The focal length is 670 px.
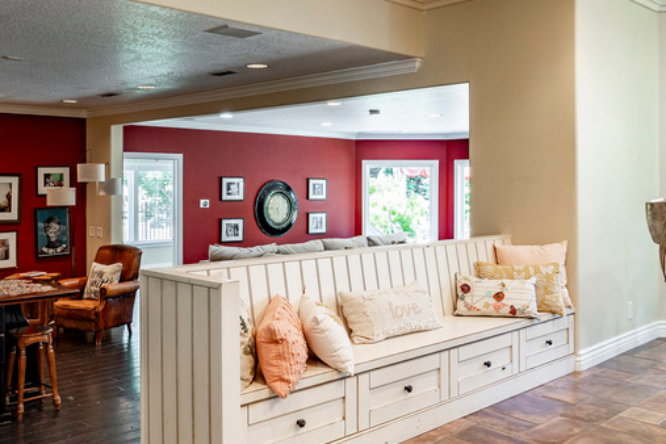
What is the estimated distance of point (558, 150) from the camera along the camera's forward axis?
15.1ft

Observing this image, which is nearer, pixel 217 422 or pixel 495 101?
pixel 217 422

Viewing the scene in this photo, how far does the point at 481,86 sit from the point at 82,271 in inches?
242

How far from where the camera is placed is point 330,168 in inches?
488

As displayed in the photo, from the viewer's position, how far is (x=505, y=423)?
3751 mm

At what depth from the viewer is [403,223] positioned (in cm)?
1287

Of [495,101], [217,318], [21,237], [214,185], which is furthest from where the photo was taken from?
[214,185]

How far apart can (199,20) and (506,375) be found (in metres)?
2.81

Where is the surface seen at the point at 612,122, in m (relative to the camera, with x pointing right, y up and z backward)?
(2.04, 0.74, -4.96)

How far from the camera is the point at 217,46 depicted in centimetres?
461

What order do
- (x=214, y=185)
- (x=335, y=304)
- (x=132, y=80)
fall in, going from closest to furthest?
(x=335, y=304) < (x=132, y=80) < (x=214, y=185)

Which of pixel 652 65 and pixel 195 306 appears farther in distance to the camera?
pixel 652 65

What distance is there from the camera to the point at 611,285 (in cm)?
502

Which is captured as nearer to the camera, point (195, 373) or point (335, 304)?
point (195, 373)

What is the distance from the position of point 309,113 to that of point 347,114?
50 cm

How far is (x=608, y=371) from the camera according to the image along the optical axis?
185 inches

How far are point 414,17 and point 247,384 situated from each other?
3.41 m

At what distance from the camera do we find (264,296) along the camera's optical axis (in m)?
3.36

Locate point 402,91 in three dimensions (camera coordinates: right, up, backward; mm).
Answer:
(574, 1095, -5549)

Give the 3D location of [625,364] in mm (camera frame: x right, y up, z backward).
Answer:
(2042, -984, -4858)

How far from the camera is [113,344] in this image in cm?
695

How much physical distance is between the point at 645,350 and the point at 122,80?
16.6ft

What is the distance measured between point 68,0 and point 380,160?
958 centimetres
